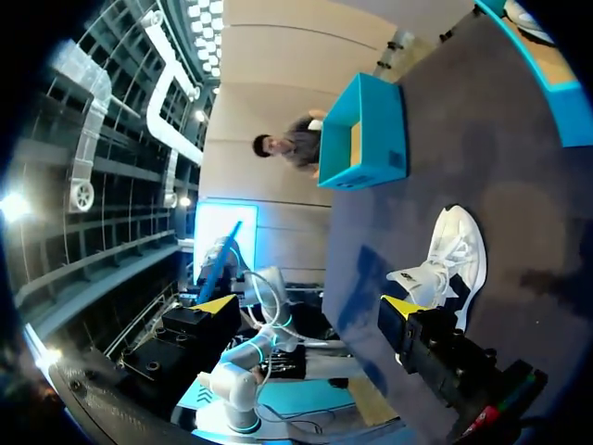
[request] How far from the camera would you say the shoe at column 452, row 255 is (metres)?
[reply] About 0.23 meters.
[request] Find the real distance, not the image one, between the shoe at column 452, row 255 and the surface at column 424, row 207. Report lengths in metres.
[reply] About 0.19 meters.
[request] how far the surface at column 337, row 122 from the surface at column 259, row 239
Report lengths in metres.
[reply] About 1.54 meters.
[request] Need depth of the surface at column 337, row 122 from the camera. Report lengths in metres.
[reply] About 0.75 meters.
[request] Say the depth of the surface at column 259, row 239. Report lengths in metres.
[reply] About 2.02 meters.
[request] What's the camera depth reading for the surface at column 302, row 189 (metres)?
[reply] About 2.09 meters.
[request] Estimate the camera's range to the surface at column 424, row 207. Report lengths in metres.
[reply] About 0.39 meters.
